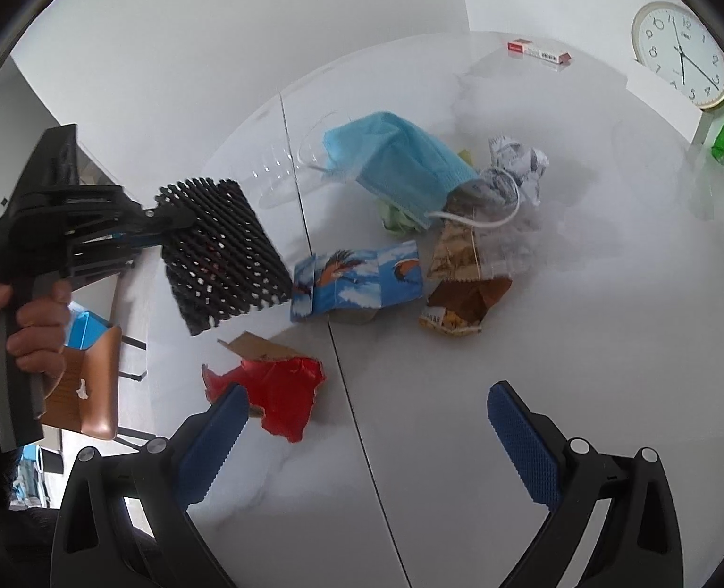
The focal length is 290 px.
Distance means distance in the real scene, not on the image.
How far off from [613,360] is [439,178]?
196 mm

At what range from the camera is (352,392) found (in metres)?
0.202

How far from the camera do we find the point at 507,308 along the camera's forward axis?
197mm

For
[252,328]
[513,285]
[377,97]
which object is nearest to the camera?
[513,285]

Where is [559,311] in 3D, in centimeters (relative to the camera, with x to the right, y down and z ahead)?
(14.9, 1.2, 18.3)

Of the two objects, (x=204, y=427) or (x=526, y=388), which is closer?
(x=204, y=427)

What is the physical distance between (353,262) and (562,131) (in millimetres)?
330

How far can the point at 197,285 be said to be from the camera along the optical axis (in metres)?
0.187

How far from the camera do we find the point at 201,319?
7.25 inches

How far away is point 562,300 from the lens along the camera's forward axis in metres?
0.186

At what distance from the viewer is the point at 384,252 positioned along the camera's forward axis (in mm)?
218

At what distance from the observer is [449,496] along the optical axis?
0.494ft

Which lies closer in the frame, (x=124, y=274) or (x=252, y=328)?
(x=252, y=328)

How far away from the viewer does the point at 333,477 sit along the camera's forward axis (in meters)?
0.176

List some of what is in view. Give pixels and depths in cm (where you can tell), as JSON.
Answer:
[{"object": "torn red wrapper", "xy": [279, 389], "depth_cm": 17.7}, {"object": "blue face mask", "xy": [397, 158], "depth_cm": 21.1}, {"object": "round clock", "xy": [680, 54]}, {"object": "small red-white box", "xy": [541, 52]}, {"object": "blue printed carton", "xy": [359, 281], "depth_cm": 20.8}, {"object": "brown chair", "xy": [95, 384]}]

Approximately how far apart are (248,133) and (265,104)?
13.0 centimetres

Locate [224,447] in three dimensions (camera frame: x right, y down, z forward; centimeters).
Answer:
(-4.7, 5.2, 8.1)

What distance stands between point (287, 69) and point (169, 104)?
18.31 inches
